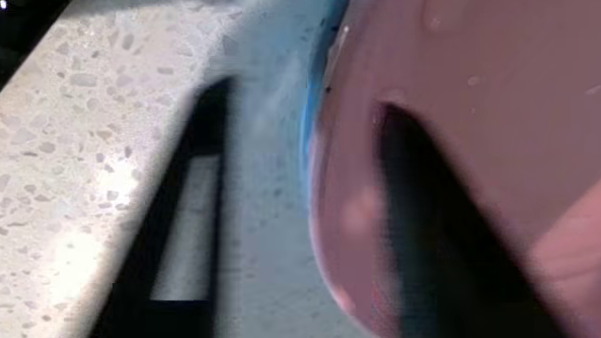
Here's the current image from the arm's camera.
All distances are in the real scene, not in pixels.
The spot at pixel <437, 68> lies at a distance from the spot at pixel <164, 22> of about 6 cm.
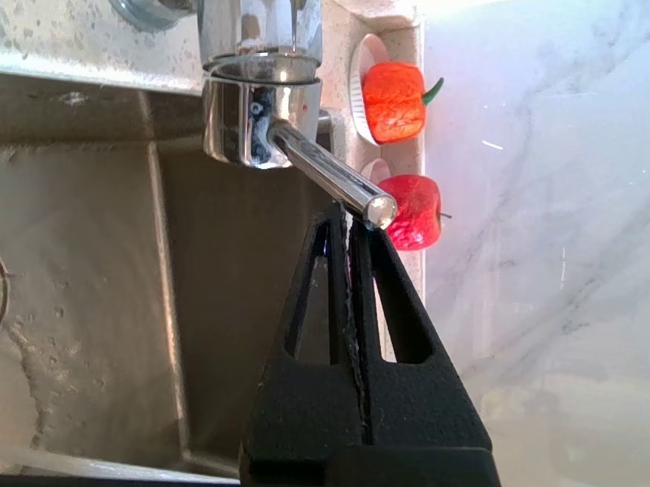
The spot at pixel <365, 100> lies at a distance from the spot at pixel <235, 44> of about 31 cm.
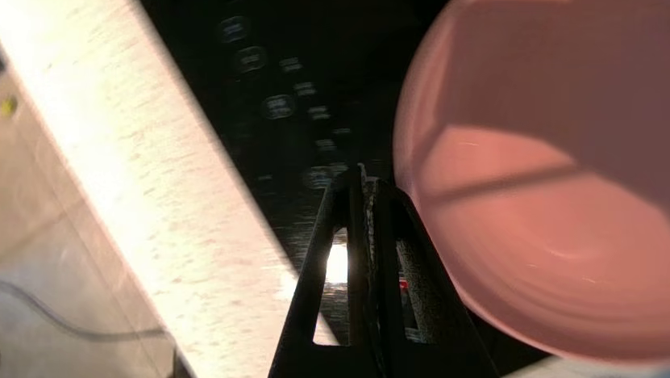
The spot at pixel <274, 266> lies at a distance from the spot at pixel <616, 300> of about 18 cm.
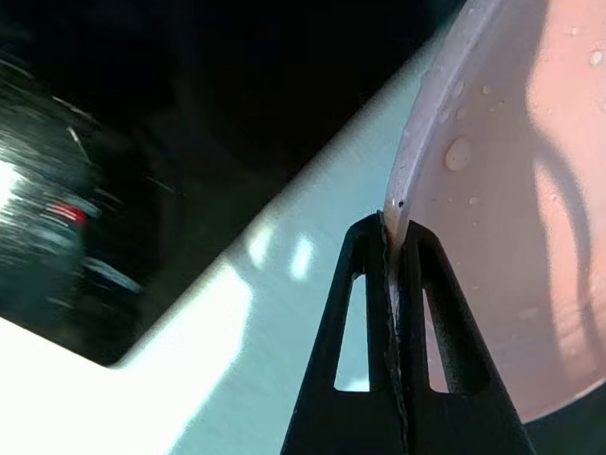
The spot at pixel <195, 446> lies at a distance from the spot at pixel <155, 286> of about 11 cm.
